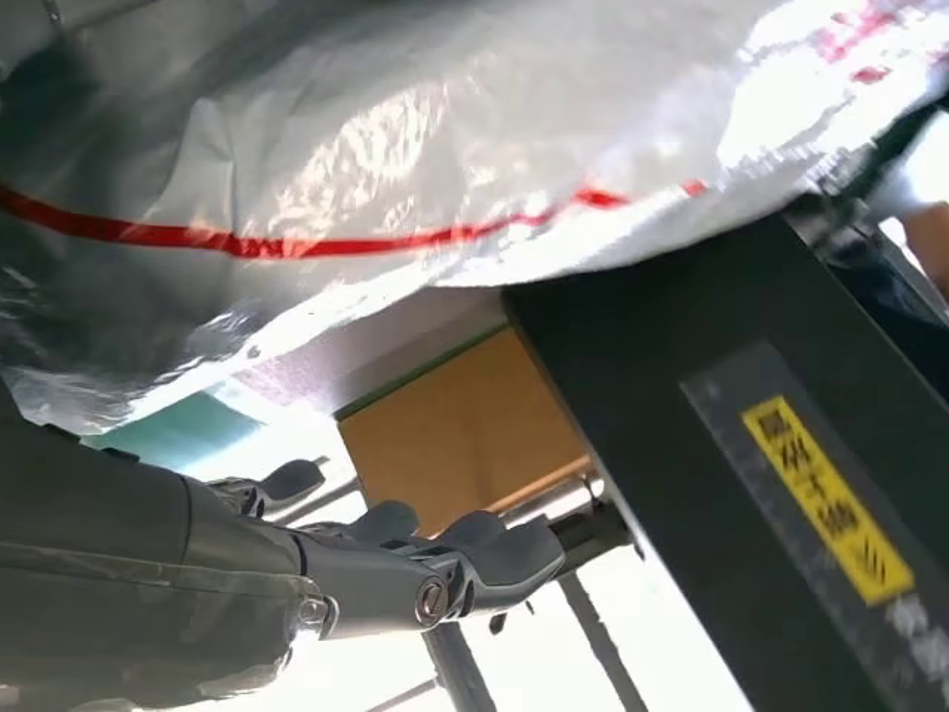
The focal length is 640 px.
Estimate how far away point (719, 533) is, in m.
0.30
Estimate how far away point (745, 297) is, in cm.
33.2
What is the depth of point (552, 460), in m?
0.48
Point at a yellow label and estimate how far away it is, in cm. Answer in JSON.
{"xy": [826, 500], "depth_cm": 29.2}
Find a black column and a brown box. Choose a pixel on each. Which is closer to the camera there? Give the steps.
Black column: at (742, 491), depth ≈ 30.2 cm
Brown box: at (467, 430), depth ≈ 50.9 cm
Comparison: 30.2 < 50.9
Closer to the camera: black column
